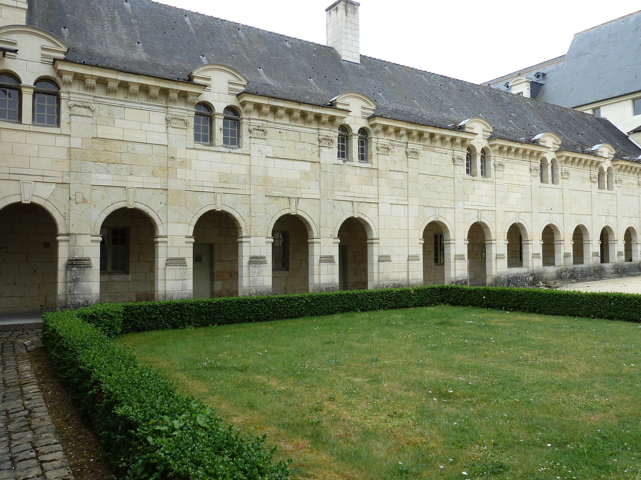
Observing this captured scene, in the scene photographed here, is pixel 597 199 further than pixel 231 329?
Yes

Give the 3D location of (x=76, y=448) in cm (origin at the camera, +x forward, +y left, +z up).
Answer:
(478, 239, -205)

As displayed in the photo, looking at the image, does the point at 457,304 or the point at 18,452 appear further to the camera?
the point at 457,304

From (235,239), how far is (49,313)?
317 inches

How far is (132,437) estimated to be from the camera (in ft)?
13.0

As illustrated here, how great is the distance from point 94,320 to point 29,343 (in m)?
1.38

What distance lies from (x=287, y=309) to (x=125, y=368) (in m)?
8.49

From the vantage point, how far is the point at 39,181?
39.3ft

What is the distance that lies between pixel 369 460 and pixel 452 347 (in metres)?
5.25

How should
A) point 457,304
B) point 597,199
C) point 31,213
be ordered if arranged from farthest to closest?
point 597,199, point 457,304, point 31,213

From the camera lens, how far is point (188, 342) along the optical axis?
1004cm

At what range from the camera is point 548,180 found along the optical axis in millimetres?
23178

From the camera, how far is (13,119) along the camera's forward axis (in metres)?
12.0

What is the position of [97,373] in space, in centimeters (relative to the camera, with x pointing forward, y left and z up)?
(529, 242, -145)

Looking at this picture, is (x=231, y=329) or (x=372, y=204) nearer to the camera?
(x=231, y=329)

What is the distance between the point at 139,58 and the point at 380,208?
9164 millimetres

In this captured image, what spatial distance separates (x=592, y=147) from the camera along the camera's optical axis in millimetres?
25458

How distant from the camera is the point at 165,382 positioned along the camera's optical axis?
5.10 m

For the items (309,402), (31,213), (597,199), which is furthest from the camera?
(597,199)

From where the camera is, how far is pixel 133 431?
12.7 ft

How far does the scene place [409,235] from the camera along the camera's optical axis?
1838 centimetres

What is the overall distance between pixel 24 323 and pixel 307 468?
10.2 metres

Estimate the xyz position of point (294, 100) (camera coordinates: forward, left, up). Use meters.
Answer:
(15.60, 0.83, 4.42)
